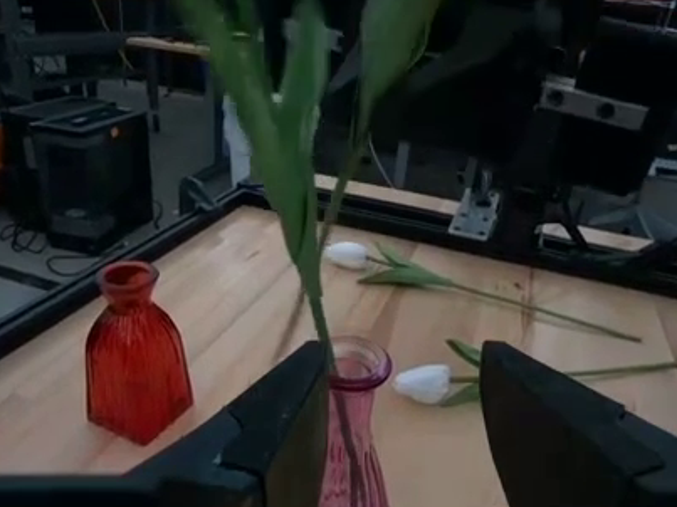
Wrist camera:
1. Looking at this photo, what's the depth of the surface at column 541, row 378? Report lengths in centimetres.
That's 8.5 cm.
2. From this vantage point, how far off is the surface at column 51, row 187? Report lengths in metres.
The camera is 2.264 m from the surface at column 51, row 187.
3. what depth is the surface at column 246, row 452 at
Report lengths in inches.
2.5 in.
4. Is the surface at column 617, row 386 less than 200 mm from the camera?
no
